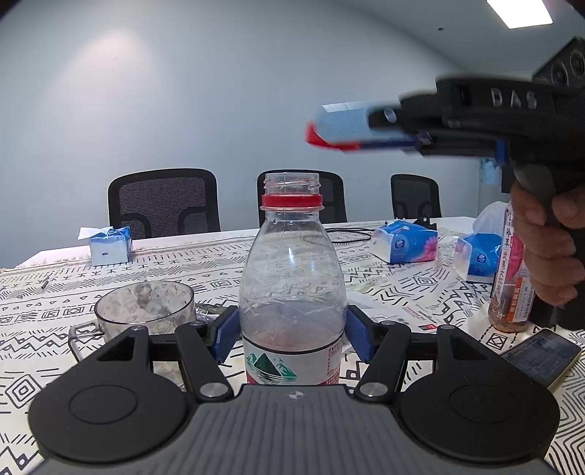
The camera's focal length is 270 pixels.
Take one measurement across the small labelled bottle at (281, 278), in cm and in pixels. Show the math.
Physical span ≈ 5.2 cm
Edges: (241, 278), (343, 278)
Span in the image = 343 - 241 = 102 px
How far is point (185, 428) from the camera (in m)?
0.046
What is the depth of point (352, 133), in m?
0.124
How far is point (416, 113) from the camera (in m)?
0.107
